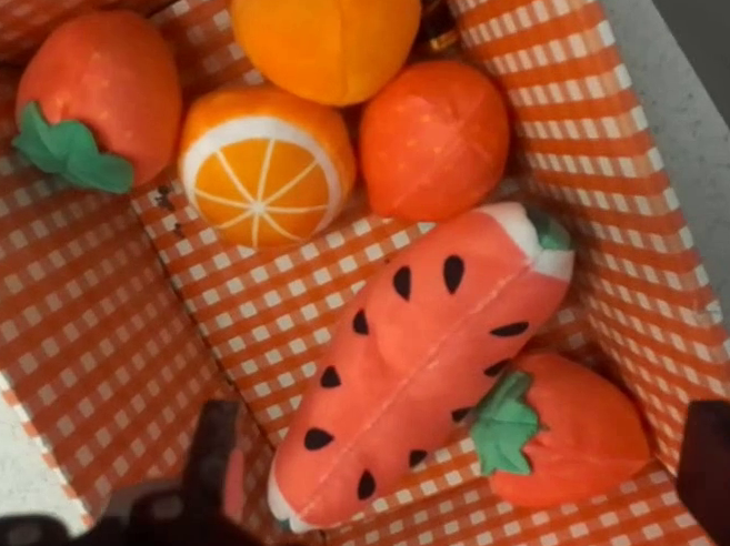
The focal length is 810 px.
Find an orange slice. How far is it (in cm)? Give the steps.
Pixel: (265, 147)
Endpoints: (180, 173), (353, 160)
Span in the image = √((353 - 180)² + (173 - 160)²) = 173 px
Real span ≈ 5.4 cm
Distance = focal length × real span / span in the image = 810 × 5.4 / 173 = 25.3 cm
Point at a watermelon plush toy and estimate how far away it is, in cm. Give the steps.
Pixel: (447, 313)
Endpoints: (277, 516), (535, 211)
Span in the image = √((535 - 277)² + (516 - 211)²) = 399 px
Real span ≈ 13.2 cm
Distance = focal length × real span / span in the image = 810 × 13.2 / 399 = 26.8 cm
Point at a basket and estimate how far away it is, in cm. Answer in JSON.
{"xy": [131, 319], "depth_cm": 27.8}
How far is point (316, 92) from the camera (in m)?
0.242
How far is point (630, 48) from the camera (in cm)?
27.9
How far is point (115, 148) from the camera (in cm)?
24.1
